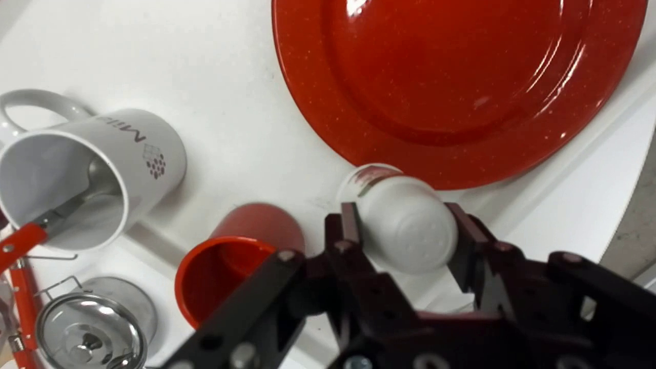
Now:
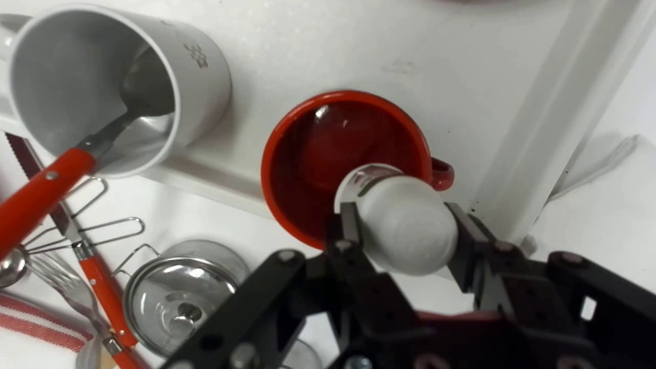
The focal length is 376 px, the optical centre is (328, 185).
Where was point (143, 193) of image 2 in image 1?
hidden
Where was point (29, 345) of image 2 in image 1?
out of view
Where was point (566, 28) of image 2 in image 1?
hidden
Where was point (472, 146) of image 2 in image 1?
hidden
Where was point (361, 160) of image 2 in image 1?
hidden
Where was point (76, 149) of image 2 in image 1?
[33, 225]
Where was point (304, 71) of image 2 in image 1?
[246, 182]
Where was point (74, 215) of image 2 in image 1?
hidden
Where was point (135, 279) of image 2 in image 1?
[54, 303]
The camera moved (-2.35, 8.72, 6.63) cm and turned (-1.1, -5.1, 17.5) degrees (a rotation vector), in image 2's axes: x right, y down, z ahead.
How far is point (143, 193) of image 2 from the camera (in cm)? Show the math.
Same point in image 1: hidden, so can't triangulate
Estimated depth ≈ 29.3 cm
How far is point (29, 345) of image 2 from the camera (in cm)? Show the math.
Same point in image 1: out of view, so can't triangulate
Estimated depth ≈ 30.7 cm
